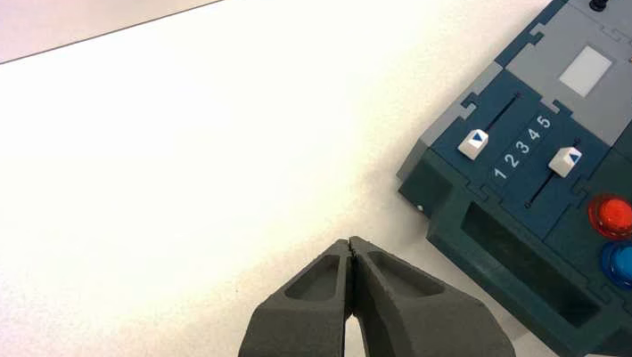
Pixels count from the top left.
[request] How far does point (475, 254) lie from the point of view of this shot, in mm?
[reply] Seen from the camera, point (475, 254) lies at a depth of 256 mm.
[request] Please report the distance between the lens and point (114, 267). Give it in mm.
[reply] From the lens, point (114, 267) is about 332 mm away.
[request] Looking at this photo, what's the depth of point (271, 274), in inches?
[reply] Point (271, 274) lies at roughly 13.1 in from the camera.
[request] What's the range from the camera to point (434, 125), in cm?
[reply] Looking through the camera, point (434, 125) is about 29.2 cm away.
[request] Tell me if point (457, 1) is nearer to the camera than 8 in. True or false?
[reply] False.
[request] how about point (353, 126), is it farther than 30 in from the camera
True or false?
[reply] False.
